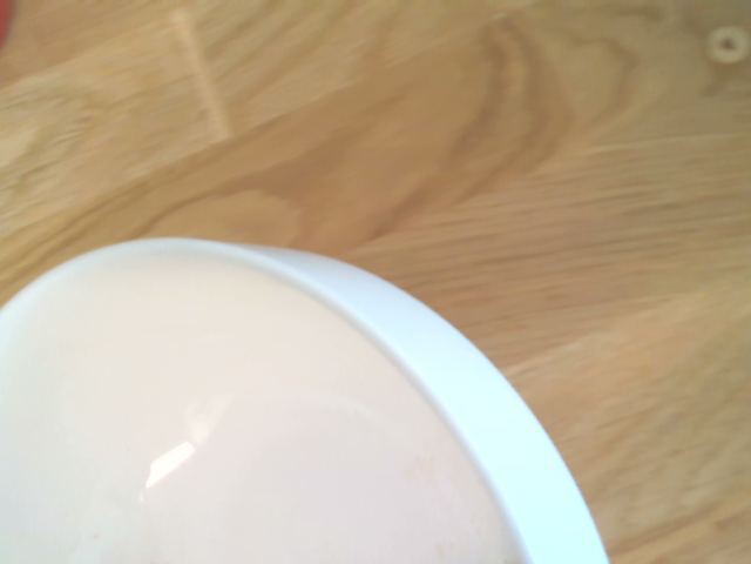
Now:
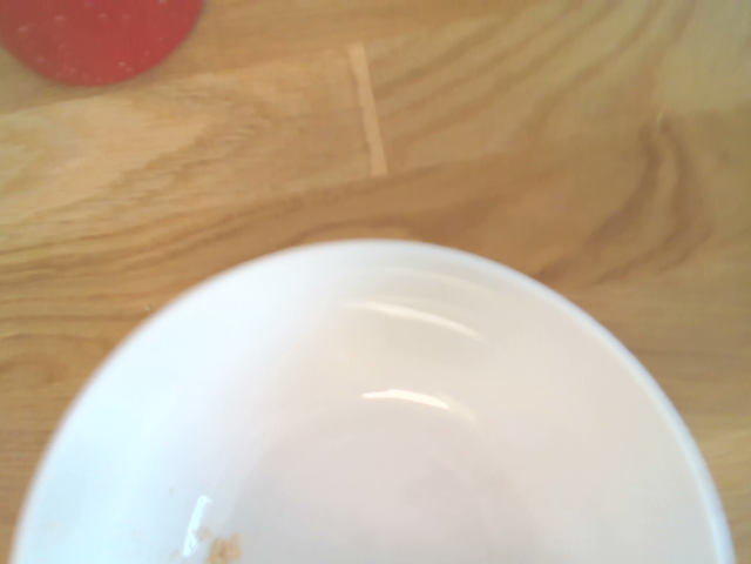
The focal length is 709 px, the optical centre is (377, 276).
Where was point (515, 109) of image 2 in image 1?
[349, 40]
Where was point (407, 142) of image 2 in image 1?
[245, 99]
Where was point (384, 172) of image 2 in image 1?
[227, 135]
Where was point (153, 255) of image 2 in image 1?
[4, 275]
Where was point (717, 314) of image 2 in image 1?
[594, 203]
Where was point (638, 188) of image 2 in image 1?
[490, 92]
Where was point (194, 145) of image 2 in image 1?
[27, 152]
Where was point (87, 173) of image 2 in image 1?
out of view
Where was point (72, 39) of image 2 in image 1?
out of view
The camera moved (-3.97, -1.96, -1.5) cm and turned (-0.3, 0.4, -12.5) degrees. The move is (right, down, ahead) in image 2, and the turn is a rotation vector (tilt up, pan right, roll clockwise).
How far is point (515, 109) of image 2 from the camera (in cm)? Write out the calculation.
Same point in image 1: (349, 40)
Lens distortion: small
Without the rotation = (349, 40) rotated by (0.3, -0.4, 12.5) degrees = (396, 35)
Disparity in x = 396 - 515 = -119 px
Pixels from centre = 396 - 377 = 19 px
Depth = (focal length * move right - pixels from centre * move ahead) / disparity = (709 * (-3.97) - 19 * (-1.5)) / (-119) = (-2814.73 - (-28.5)) / (-119) = -2786.23 / (-119) = 23.4 cm
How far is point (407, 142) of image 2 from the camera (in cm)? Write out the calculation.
Same point in image 1: (245, 99)
Lens distortion: small
Without the rotation = (245, 99) rotated by (0.3, -0.4, 12.5) degrees = (282, 70)
Disparity in x = 282 - 407 = -125 px
Pixels from centre = 282 - 377 = -95 px
Depth = (focal length * move right - pixels from centre * move ahead) / disparity = (709 * (-3.97) - (-95) * (-1.5)) / (-125) = (-2814.73 - 142.5) / (-125) = -2957.23 / (-125) = 23.7 cm
